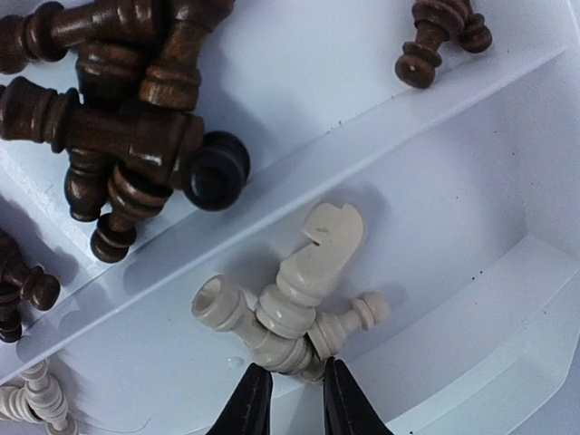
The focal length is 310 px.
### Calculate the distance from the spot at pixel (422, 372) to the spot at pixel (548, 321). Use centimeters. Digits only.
8.5

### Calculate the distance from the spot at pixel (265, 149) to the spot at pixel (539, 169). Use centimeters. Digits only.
9.5

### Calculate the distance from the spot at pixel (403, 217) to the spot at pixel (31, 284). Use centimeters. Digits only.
11.3

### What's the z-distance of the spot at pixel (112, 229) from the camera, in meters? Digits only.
0.067

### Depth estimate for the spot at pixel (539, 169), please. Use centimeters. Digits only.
8.4

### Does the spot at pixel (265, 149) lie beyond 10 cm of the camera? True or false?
false

